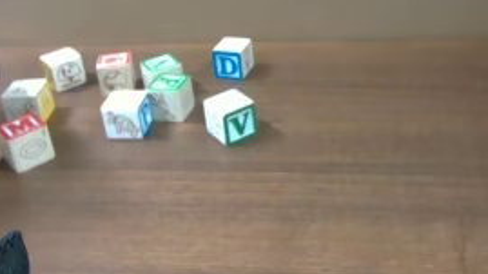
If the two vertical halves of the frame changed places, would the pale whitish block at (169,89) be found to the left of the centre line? No
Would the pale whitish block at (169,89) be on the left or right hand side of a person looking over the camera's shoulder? Left
